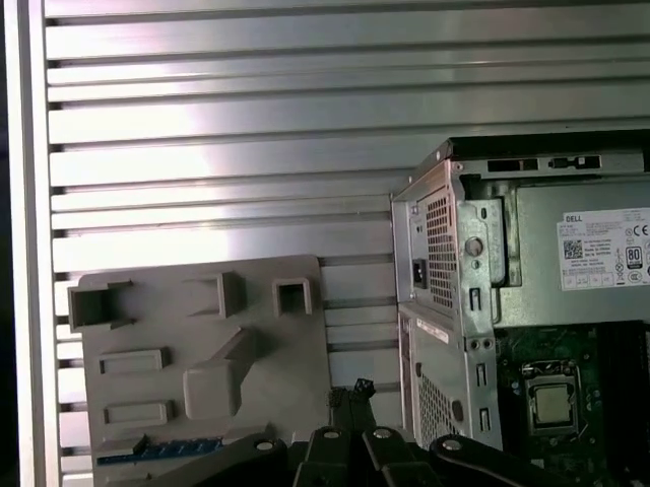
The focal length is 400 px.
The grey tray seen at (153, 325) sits 0.359 m from the camera.
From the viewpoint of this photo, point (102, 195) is 0.369 m away.
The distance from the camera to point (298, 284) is 0.336 m.
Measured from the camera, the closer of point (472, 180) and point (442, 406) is point (472, 180).
